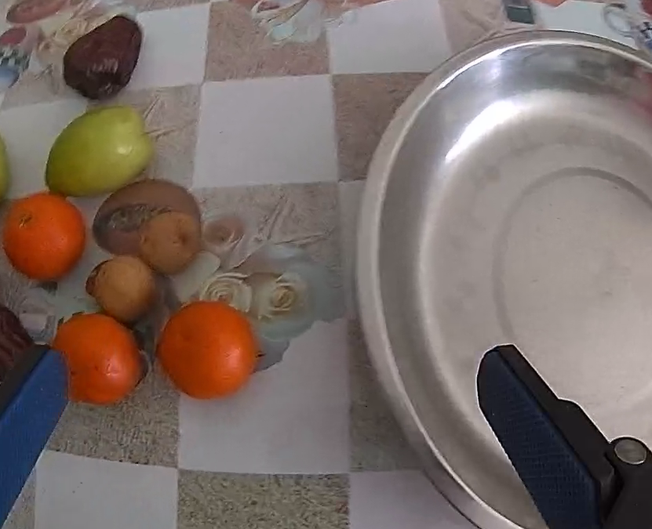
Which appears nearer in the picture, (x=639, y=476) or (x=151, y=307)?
(x=639, y=476)

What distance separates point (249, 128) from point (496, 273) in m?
0.127

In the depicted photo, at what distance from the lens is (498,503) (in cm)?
13.9

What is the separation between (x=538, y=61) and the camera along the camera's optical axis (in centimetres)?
19.6

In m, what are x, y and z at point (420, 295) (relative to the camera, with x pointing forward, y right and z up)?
(0.186, 0.037, -0.013)

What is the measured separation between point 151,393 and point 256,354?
1.78 inches

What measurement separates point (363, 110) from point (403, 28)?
0.058 metres

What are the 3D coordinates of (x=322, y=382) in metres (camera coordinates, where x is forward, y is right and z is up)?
(0.180, -0.001, -0.045)

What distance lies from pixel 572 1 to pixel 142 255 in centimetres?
27.9

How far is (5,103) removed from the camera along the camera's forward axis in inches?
8.84

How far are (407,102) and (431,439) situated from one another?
124mm

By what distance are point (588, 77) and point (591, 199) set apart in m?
0.061

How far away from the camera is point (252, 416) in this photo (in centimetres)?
17.5

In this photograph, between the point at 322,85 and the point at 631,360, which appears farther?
the point at 322,85

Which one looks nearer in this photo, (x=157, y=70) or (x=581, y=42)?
(x=581, y=42)

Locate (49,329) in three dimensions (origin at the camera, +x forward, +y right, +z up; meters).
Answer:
(0.184, -0.119, -0.031)

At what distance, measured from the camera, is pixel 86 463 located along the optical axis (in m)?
0.167

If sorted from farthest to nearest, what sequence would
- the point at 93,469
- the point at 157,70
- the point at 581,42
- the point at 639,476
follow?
the point at 157,70
the point at 581,42
the point at 93,469
the point at 639,476

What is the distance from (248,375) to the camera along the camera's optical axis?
6.42 inches

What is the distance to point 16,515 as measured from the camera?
0.512 ft

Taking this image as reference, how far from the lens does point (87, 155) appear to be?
0.177 metres

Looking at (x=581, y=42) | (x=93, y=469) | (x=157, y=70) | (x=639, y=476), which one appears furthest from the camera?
(x=157, y=70)

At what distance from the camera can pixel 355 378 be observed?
180 millimetres
